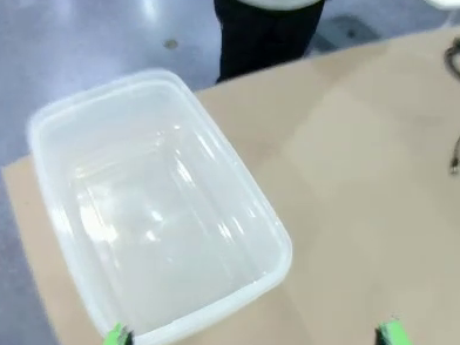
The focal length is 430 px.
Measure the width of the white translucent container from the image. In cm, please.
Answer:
approximately 21.1 cm
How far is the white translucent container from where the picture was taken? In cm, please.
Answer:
approximately 53.3 cm
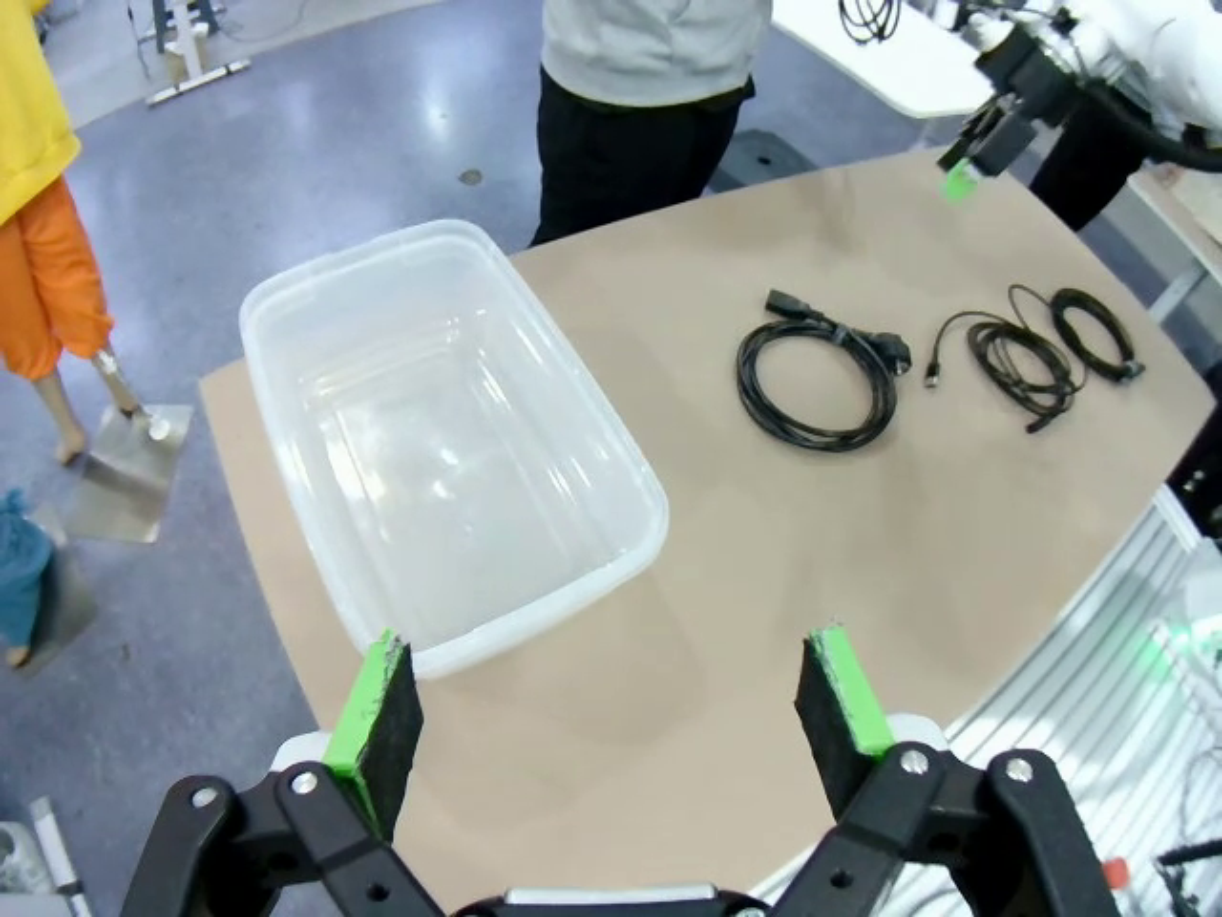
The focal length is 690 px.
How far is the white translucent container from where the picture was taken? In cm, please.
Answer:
approximately 53.4 cm
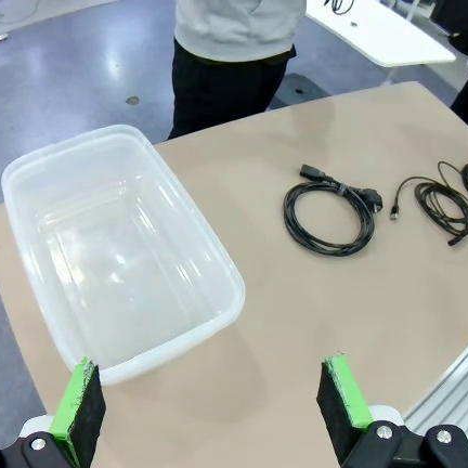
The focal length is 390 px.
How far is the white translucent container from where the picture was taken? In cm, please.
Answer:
approximately 53.4 cm
